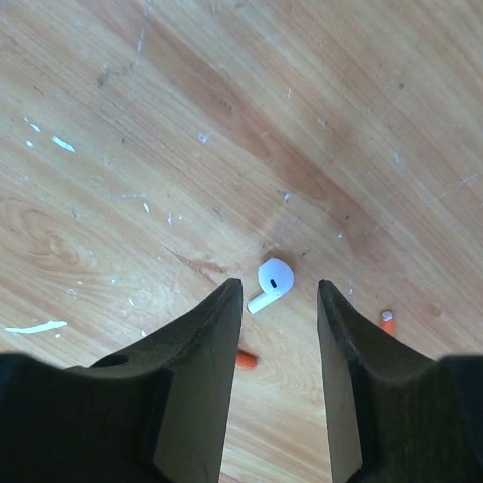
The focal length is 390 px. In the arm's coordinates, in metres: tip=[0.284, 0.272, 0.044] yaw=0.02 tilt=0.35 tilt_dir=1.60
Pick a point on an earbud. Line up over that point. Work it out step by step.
Earbud: at (275, 274)
Going straight down, the gripper lands at: (281, 251)
Error right in the image ≈ -0.002 m
Error up in the image ≈ -0.011 m
Image right, in the arm's axes = (cos(yaw), sin(yaw)) = (cos(0.02), sin(0.02)) = (1.000, 0.020)
Image up, in the arm's axes = (-sin(yaw), cos(yaw)) = (-0.020, 1.000)
Move = error right * image right + error up * image up = -0.002 * (1.000, 0.020) + (-0.011) * (-0.020, 1.000) = (-0.002, -0.011) m
Target = tip + move = (0.284, 0.272) + (-0.002, -0.011) = (0.282, 0.261) m
Distance to move = sqrt((-0.002)^2 + (-0.011)^2) = 0.011 m
Lined up to begin with (within 0.02 m)? 0.011 < 0.02, so yes
